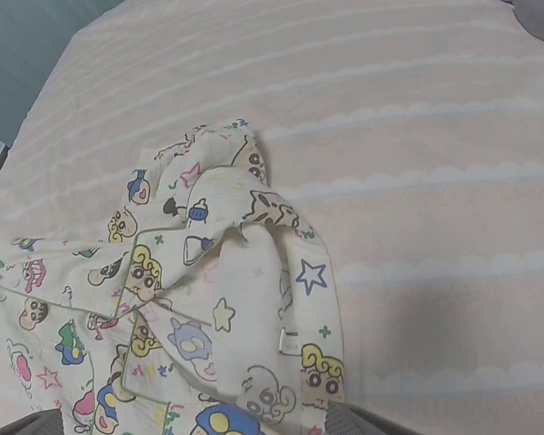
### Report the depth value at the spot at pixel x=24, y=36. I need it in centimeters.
Approximately 106.1 centimeters.

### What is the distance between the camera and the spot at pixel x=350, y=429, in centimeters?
Depth: 7.6 centimeters.

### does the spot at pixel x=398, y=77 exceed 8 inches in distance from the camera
Yes

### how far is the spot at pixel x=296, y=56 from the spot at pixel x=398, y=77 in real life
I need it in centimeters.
Roughly 13.0 centimeters in a straight line.

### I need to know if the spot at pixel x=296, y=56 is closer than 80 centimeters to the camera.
Yes

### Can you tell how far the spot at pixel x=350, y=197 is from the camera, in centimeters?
The camera is 24.3 centimeters from the spot at pixel x=350, y=197.

